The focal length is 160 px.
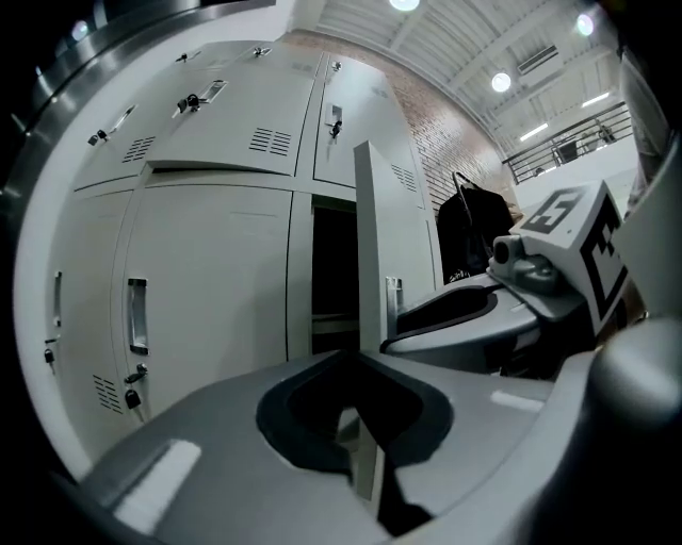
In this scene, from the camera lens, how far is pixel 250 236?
0.664 ft

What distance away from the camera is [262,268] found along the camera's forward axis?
20.3 cm

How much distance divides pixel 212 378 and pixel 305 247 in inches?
8.79

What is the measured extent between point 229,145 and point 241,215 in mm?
136

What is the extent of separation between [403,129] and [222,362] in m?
0.693

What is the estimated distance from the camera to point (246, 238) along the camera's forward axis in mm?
200

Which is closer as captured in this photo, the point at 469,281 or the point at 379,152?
the point at 469,281

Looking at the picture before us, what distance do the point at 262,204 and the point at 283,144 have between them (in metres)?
0.133

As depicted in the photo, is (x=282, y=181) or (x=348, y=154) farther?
(x=348, y=154)

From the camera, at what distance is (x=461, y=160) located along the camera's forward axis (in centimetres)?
139.2

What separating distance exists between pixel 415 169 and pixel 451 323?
0.419 m

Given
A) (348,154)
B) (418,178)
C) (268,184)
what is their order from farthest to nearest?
(418,178) > (348,154) > (268,184)

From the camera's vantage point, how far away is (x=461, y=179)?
0.906m

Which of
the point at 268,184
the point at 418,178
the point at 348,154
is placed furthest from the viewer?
the point at 418,178

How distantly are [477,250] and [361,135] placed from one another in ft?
2.379

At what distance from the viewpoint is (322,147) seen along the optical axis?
0.875ft

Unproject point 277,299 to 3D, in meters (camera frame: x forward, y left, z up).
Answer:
(0.204, 0.086, -0.037)

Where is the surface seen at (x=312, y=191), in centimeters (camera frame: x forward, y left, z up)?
(24.6, 4.8, 13.3)

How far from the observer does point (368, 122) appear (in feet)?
1.079

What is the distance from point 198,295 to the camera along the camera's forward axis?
0.166 meters

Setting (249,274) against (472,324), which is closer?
(472,324)

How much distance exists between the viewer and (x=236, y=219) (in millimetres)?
197

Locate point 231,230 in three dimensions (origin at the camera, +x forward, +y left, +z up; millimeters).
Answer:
(193, 152, 57)
